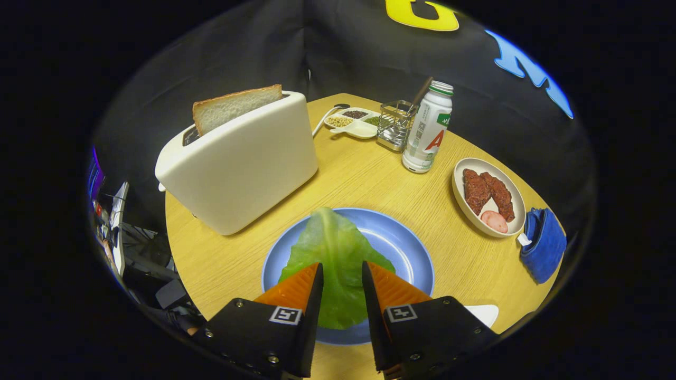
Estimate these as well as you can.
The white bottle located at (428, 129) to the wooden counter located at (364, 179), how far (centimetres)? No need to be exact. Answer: 15 cm
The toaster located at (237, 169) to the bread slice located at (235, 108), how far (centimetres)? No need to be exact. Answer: 9 cm
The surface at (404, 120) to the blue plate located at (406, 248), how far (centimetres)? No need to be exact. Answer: 27 cm
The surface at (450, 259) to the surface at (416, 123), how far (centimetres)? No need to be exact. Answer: 25 cm
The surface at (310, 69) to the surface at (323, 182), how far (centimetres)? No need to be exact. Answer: 84 cm
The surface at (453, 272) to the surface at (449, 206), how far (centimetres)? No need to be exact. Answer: 14 cm
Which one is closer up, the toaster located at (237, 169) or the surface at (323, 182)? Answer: The toaster located at (237, 169)
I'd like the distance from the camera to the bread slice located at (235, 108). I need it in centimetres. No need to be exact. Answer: 15 cm
